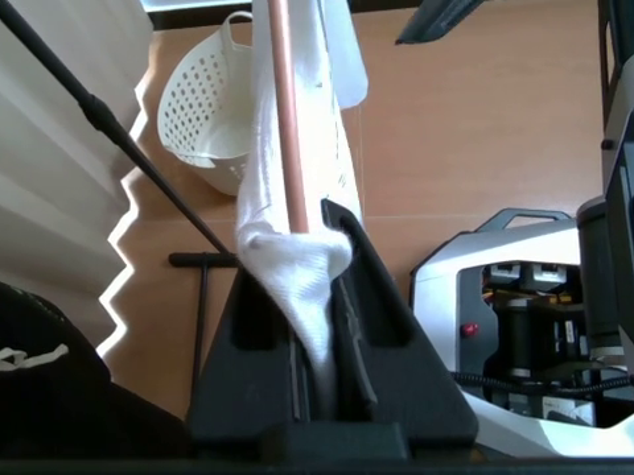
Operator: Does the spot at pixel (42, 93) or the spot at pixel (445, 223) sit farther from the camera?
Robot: The spot at pixel (445, 223).
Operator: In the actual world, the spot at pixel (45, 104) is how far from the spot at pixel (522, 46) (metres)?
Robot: 1.44 meters.
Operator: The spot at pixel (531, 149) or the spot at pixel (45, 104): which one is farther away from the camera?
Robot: The spot at pixel (531, 149).
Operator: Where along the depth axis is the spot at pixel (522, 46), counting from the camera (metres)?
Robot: 1.47 meters.
